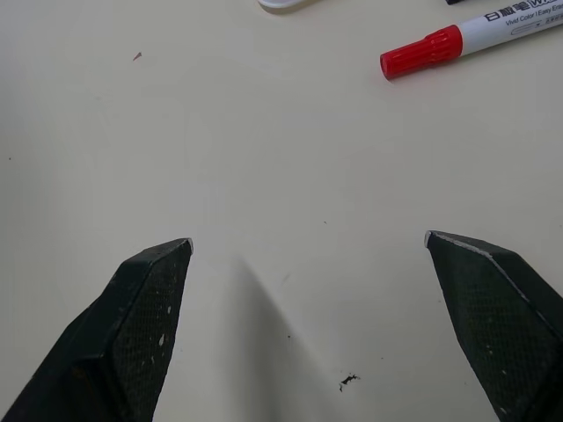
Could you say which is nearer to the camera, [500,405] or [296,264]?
[500,405]

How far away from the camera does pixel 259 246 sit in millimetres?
131

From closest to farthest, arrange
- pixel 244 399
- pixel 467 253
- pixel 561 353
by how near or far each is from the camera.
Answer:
pixel 561 353, pixel 467 253, pixel 244 399

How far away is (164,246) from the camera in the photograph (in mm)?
91

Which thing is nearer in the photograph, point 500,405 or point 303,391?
point 500,405

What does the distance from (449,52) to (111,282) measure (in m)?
0.152

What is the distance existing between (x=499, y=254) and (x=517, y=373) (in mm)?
23

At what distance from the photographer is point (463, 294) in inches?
3.27

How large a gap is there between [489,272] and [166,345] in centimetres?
7.3

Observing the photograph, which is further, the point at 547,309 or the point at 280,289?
the point at 280,289

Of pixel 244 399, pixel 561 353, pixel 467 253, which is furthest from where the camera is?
pixel 244 399

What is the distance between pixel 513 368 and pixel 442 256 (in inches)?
1.30

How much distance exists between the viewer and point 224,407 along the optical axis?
0.373 ft

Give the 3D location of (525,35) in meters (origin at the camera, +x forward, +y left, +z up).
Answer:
(0.152, -0.111, 0.078)

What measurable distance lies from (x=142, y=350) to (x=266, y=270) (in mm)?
64

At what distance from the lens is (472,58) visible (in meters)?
0.153

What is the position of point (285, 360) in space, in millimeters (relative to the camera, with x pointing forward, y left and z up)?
(114, -3, -49)

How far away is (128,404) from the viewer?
6.2cm

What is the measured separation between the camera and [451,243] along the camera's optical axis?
8.8cm

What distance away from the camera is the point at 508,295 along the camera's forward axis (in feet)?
0.217

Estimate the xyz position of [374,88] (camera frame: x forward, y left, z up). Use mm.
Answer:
(156, -44, 56)

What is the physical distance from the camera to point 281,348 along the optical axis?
116 millimetres

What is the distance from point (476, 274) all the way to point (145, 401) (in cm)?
7.5
